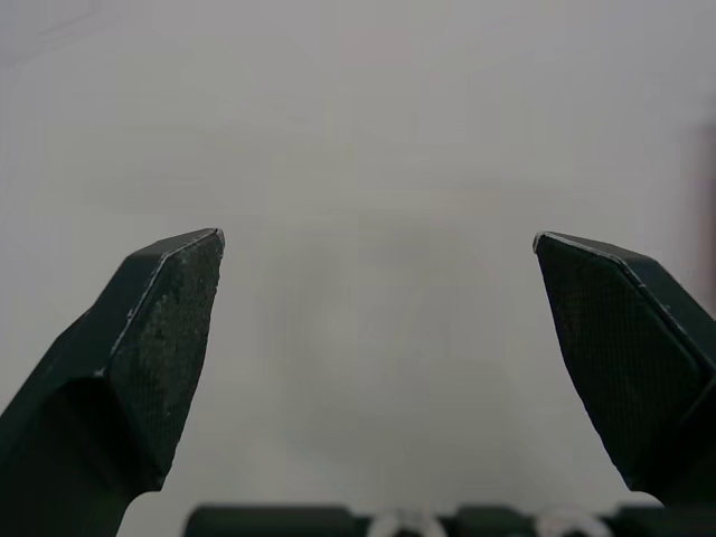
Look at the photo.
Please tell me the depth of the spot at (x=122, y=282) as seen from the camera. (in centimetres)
6.4cm

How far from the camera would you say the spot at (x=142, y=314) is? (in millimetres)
61mm

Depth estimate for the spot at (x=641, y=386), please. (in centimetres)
6.4cm

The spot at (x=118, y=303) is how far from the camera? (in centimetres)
6.1cm

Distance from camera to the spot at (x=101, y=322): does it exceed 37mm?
yes

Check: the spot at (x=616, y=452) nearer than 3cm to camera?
no

